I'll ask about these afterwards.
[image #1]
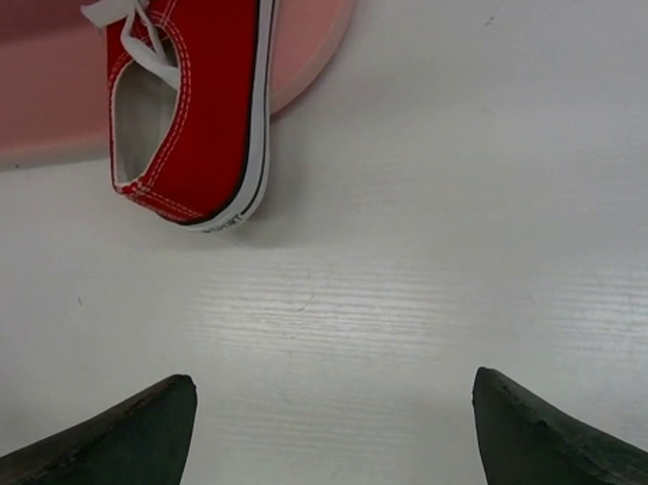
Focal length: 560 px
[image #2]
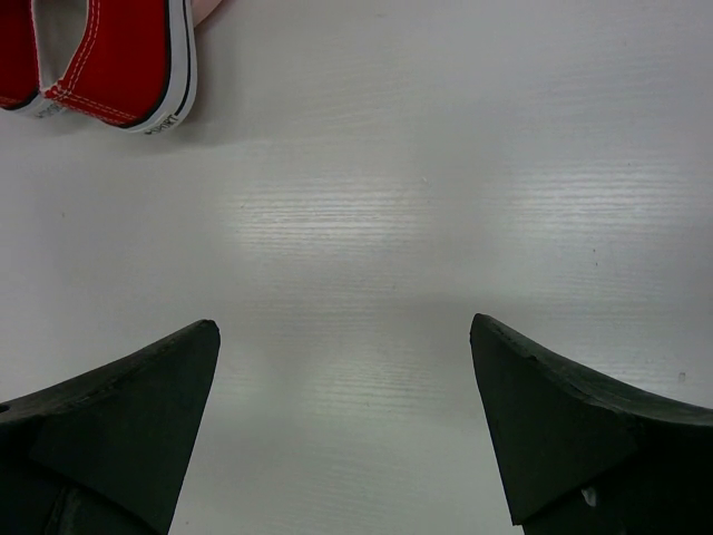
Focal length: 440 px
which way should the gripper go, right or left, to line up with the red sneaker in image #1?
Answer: left
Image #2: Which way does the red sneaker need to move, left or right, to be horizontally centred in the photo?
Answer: right
